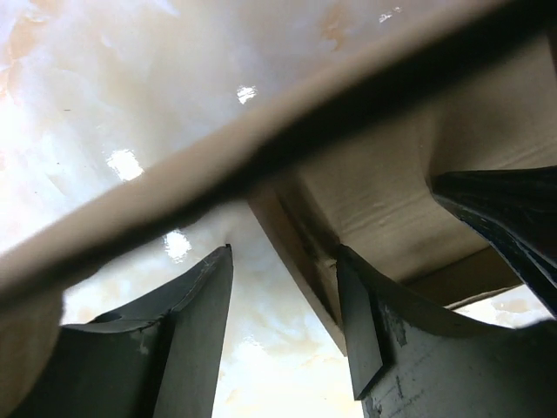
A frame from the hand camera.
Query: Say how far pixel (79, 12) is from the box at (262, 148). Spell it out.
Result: eight centimetres
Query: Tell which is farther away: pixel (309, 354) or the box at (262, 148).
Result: pixel (309, 354)
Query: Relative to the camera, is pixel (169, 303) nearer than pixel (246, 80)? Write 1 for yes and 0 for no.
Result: 1
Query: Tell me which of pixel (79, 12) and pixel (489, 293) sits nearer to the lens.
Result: pixel (79, 12)
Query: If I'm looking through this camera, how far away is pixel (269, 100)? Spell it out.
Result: thirteen centimetres
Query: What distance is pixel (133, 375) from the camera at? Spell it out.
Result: six centimetres
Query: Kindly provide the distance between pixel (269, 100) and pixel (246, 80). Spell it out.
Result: one centimetre
